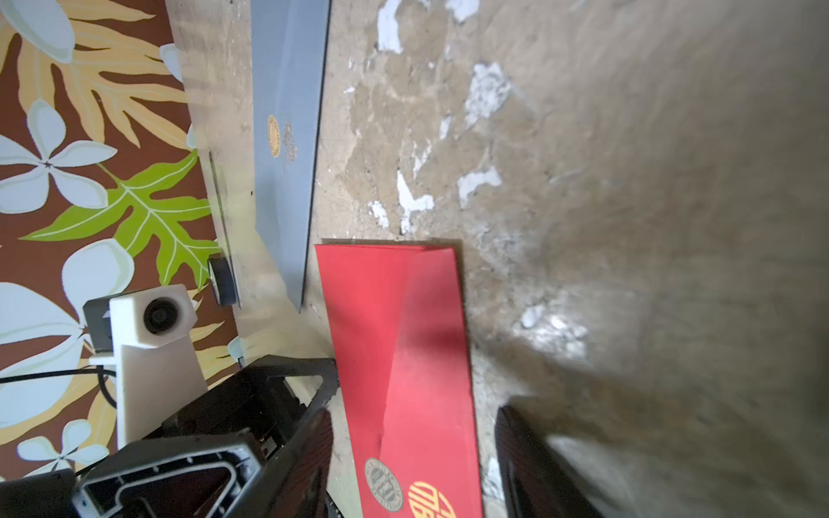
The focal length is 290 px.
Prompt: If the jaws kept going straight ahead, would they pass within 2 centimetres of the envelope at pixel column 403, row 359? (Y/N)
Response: Y

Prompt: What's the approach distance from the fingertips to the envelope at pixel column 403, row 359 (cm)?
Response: 3.3

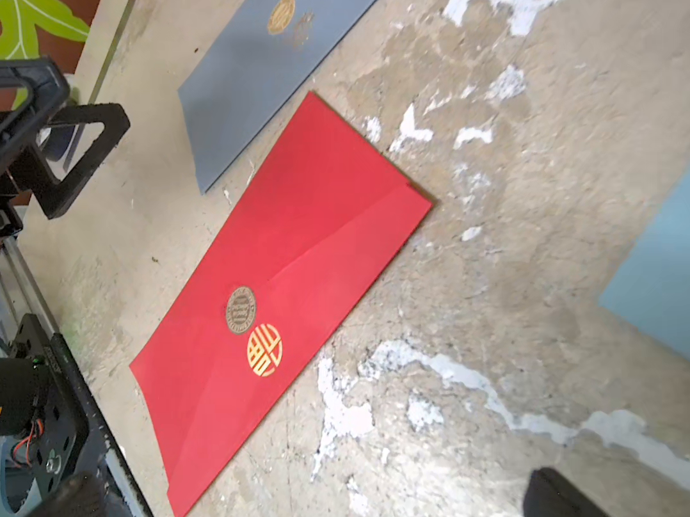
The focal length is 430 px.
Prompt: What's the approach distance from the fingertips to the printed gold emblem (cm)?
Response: 12.0

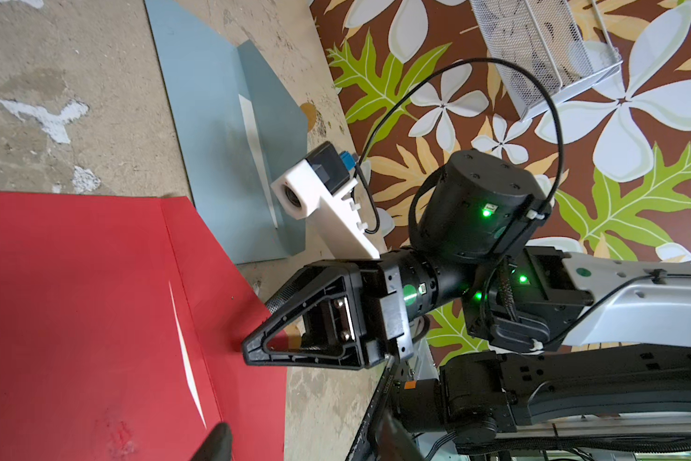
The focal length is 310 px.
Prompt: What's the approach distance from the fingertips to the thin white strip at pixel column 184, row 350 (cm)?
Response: 8.8

